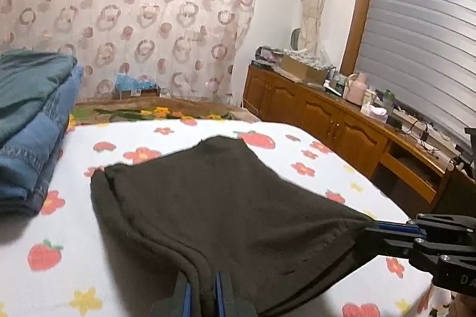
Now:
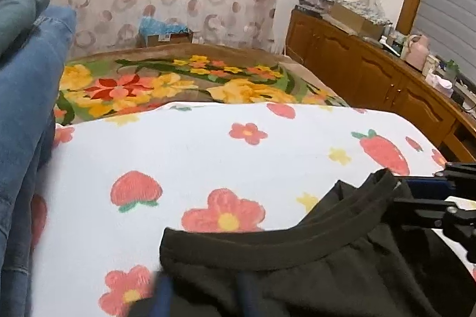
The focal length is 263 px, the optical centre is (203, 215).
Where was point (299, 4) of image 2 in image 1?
[254, 60]
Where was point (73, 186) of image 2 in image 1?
[76, 145]
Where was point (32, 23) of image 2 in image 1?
[70, 70]
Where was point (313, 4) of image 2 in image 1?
[266, 58]
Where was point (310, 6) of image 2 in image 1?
[264, 60]
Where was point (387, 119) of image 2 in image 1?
[274, 126]
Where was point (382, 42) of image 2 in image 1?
[326, 85]
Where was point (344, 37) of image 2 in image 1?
[291, 86]
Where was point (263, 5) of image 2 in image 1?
[222, 62]
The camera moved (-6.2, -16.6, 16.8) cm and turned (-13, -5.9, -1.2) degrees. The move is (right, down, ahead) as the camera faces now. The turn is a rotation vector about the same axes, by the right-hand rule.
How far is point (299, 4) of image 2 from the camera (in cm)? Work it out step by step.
In image 1: (254, 60)
Lens distortion: too large to triangulate
Estimated depth ≈ 141.9 cm
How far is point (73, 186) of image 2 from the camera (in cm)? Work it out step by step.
In image 1: (76, 145)
Lens distortion: too large to triangulate
Estimated depth ≈ 16.6 cm
